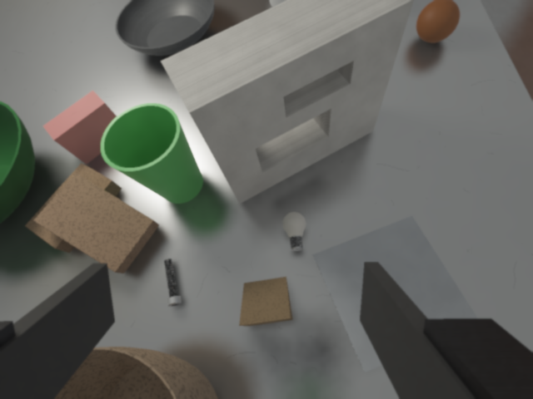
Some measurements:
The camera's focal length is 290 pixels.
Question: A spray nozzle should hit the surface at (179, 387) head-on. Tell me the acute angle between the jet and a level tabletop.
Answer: 1 deg

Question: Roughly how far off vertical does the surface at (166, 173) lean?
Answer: 7 deg

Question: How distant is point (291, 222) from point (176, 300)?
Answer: 128 millimetres

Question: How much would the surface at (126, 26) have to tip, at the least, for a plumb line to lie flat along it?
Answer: 34 deg

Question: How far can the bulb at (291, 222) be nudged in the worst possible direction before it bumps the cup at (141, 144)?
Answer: 101 millimetres

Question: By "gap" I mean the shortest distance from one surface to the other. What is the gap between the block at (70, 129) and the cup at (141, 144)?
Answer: 85 millimetres

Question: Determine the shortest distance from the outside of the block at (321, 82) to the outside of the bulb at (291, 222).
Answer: 42 millimetres

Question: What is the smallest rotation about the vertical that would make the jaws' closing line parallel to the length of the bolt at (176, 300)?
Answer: 73 deg

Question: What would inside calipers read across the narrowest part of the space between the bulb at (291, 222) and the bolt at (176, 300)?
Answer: 113 millimetres

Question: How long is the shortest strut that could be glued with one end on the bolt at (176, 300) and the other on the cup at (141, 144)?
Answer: 62 millimetres

